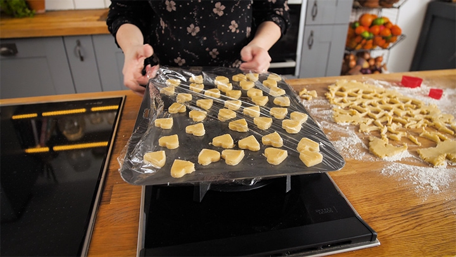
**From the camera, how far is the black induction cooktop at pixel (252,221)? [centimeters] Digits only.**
57.5

